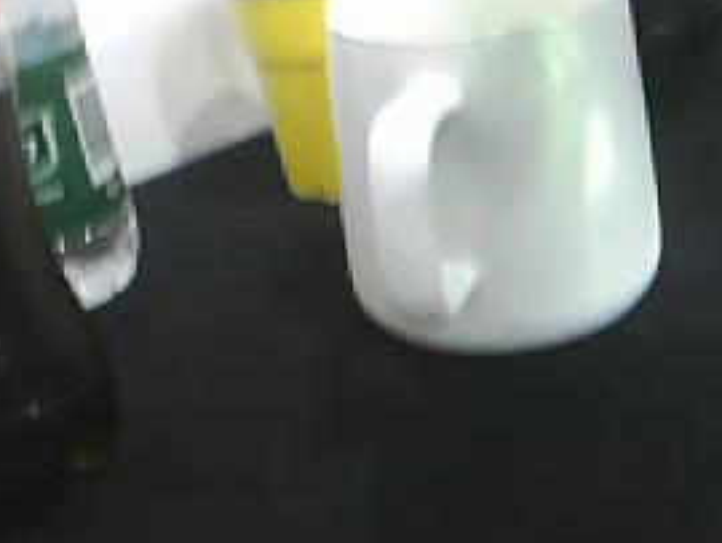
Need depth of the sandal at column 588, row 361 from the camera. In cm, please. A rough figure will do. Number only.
not in the image
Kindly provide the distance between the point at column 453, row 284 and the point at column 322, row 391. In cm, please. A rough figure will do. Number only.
4
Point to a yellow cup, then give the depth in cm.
column 287, row 62, 43cm
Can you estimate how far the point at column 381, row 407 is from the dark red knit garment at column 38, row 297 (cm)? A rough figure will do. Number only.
not in this picture
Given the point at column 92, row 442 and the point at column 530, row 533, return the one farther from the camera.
point at column 92, row 442
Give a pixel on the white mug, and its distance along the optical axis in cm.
column 512, row 145, 31cm
